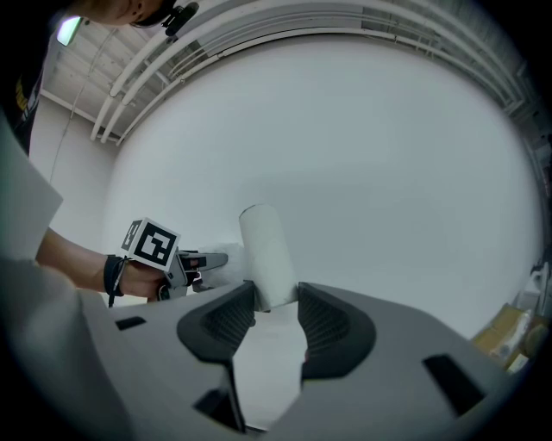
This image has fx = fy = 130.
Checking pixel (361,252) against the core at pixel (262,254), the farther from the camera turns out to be pixel (361,252).
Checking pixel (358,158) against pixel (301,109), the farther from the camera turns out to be pixel (301,109).
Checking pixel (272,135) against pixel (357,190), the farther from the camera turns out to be pixel (272,135).
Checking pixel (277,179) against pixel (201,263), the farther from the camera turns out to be pixel (277,179).
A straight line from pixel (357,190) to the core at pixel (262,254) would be 28 cm long.
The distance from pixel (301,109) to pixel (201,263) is 50 cm.
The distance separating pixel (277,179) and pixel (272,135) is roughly 15 cm.
